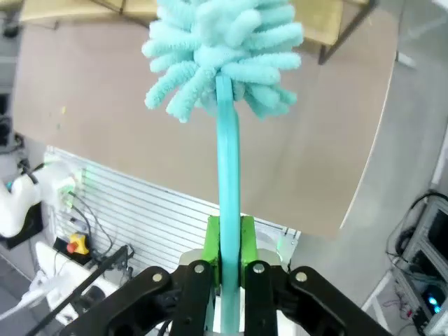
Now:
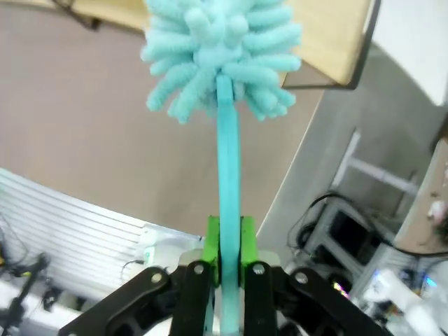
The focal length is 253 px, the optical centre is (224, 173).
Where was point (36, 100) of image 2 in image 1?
[116, 97]
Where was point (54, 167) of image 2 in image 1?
[136, 157]
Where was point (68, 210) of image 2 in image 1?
[154, 203]
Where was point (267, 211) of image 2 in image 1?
[353, 197]
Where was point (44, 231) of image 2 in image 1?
[130, 224]
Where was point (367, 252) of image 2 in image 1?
out of view
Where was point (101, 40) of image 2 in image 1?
hidden
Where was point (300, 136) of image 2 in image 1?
[380, 112]
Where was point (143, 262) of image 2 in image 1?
hidden
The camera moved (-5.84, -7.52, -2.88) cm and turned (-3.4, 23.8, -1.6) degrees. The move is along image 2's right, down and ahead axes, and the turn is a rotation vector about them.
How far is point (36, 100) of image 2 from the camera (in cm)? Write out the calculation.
Same point in image 1: (116, 97)
Lens distortion: too large to triangulate
Depth ≈ 46.9 cm
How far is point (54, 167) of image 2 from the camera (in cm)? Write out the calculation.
Same point in image 1: (136, 157)
Lens distortion: too large to triangulate
Depth ≈ 52.9 cm
